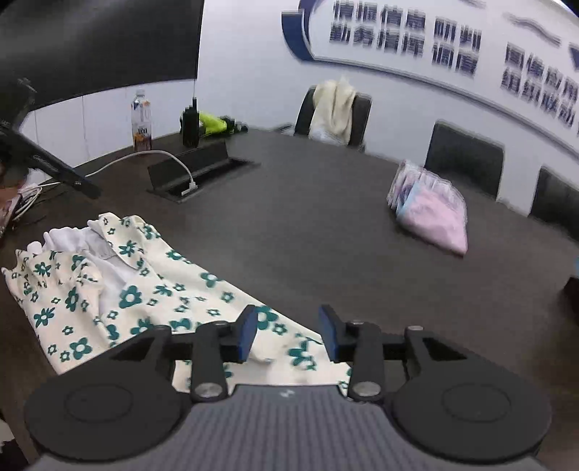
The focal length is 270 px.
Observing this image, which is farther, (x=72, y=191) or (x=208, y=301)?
(x=72, y=191)

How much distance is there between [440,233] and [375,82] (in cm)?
225.9

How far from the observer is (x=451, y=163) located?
50.85 inches

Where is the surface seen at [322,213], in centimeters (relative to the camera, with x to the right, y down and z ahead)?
(6.2, -6.2, 50.9)

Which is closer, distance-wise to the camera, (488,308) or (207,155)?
(488,308)

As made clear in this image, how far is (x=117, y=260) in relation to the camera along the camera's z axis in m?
0.321

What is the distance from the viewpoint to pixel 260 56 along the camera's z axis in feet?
7.854

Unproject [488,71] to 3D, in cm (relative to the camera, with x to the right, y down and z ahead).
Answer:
(174.6, -153.0, 150.1)

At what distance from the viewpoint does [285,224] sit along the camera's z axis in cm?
46.1

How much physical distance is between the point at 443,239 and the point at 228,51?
3.046 metres

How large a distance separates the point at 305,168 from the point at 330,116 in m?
1.139

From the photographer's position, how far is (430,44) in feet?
5.414

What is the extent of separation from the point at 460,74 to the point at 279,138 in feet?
6.610

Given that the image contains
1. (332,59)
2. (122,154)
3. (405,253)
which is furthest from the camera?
(332,59)

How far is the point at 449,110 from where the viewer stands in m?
1.886

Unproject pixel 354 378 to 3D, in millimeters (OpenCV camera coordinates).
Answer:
(17, 34, 63)

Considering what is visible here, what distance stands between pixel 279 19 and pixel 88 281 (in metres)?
2.986

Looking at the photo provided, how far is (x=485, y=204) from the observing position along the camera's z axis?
28.34 inches

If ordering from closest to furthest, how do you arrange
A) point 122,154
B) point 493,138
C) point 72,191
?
point 72,191 < point 122,154 < point 493,138

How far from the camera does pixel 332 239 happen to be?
438 mm

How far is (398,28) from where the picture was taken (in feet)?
5.563

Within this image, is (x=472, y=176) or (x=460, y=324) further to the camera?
(x=472, y=176)

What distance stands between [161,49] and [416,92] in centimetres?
229.3
